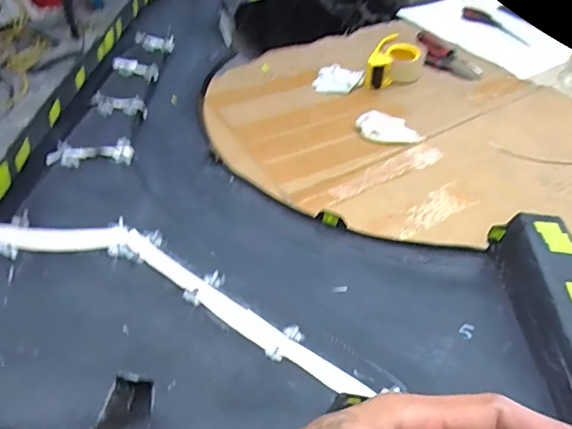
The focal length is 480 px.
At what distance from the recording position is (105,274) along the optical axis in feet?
1.869

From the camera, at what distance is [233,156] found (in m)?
0.825

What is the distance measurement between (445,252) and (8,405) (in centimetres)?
55.7

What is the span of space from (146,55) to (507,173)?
0.696 meters

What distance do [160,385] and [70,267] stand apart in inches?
7.13

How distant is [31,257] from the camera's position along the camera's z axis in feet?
1.767

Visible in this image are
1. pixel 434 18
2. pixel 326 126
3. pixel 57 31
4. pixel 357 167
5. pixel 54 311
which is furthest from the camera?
pixel 57 31

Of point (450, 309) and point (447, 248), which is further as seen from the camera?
point (447, 248)

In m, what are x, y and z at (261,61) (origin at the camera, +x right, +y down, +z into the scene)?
(-0.054, -0.338, 1.051)

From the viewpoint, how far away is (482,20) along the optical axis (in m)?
1.232

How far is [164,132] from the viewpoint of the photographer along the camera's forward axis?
825 millimetres

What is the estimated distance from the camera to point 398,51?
38.91 inches

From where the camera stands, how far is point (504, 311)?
0.599 meters

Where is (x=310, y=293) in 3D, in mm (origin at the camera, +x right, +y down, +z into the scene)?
(31, 102, 613)

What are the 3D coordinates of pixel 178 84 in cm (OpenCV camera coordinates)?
(-21.4, -26.0, 95.0)

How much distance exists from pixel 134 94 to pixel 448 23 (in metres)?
0.824

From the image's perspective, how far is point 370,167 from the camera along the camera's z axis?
81.2 cm

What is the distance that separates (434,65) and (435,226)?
1.596ft

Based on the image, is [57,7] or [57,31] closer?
[57,31]

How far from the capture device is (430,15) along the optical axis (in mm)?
1233

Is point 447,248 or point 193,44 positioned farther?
point 193,44

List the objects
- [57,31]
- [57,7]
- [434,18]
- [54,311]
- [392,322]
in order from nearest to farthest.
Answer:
[54,311]
[392,322]
[434,18]
[57,31]
[57,7]

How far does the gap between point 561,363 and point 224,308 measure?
375 millimetres
